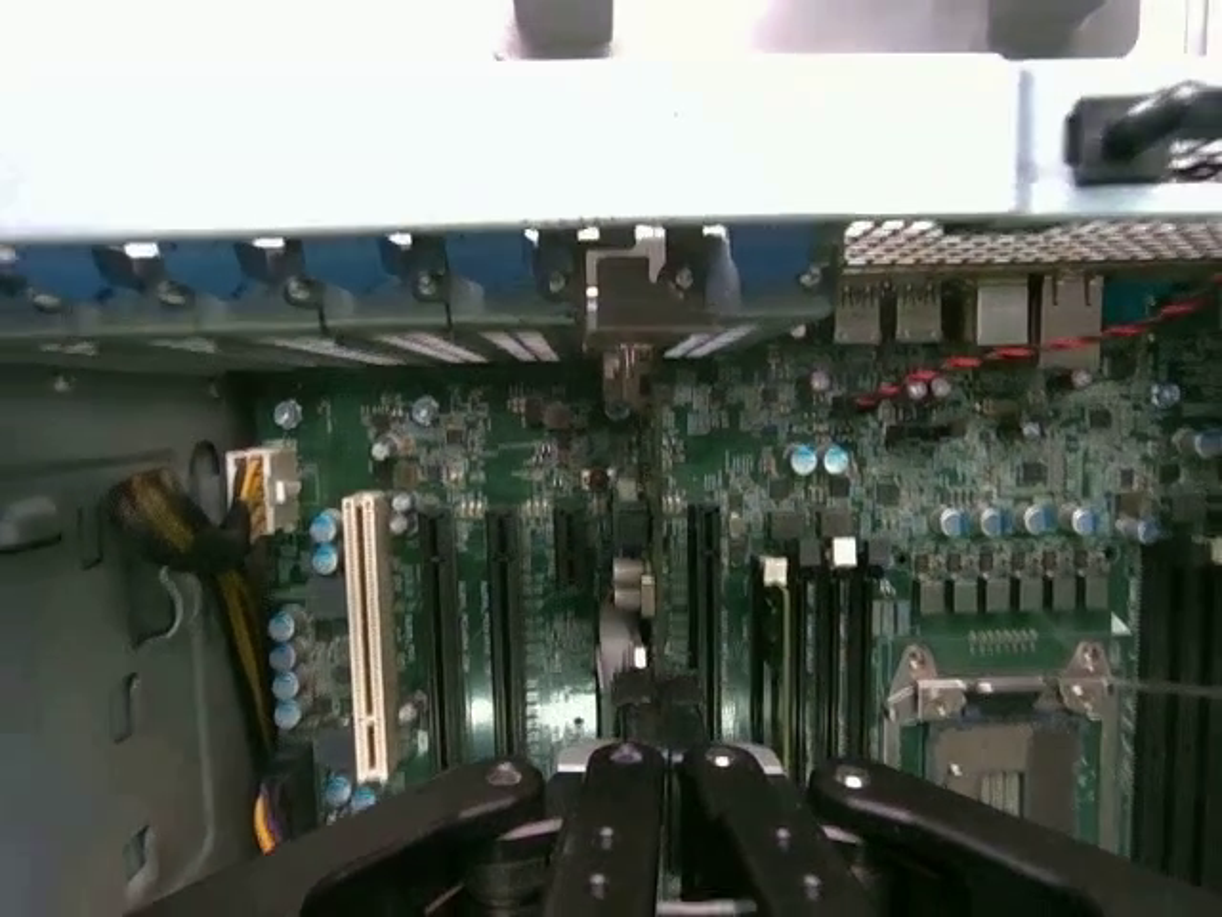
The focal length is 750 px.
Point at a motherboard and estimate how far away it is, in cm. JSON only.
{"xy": [875, 535], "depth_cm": 23.4}
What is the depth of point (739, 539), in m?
0.23
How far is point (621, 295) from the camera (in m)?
0.12
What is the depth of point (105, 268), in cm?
10.9
